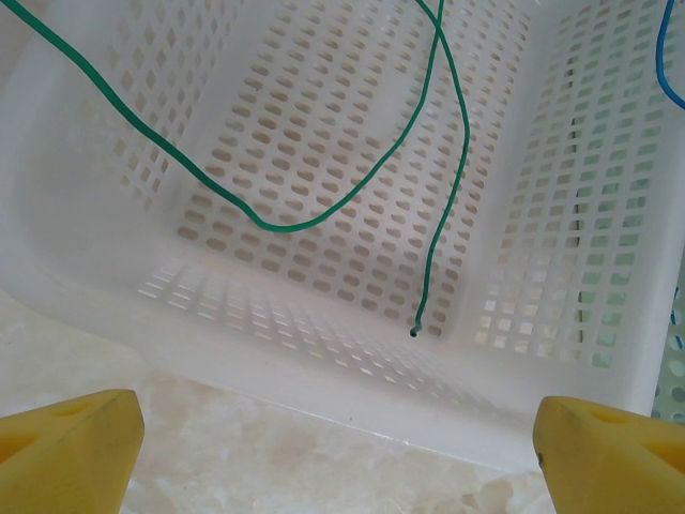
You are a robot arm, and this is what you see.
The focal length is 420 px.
Work out how far pixel <478, 229> is from the camera's viewpoint. 282 mm
distance camera pixel <247, 34> 240 mm
Depth estimate for pixel <223, 155>, please. 234 mm
Can you tell me whether pixel <366, 248> or pixel <136, 42> is closer to the camera? Pixel <136, 42>
does the camera sit more than 300 mm from pixel <654, 126>
Yes or no? No
What's the camera depth reading for pixel <422, 190>? 272 mm
Please compute the straight-line distance between pixel <422, 190> and pixel <478, 229>. 49 mm
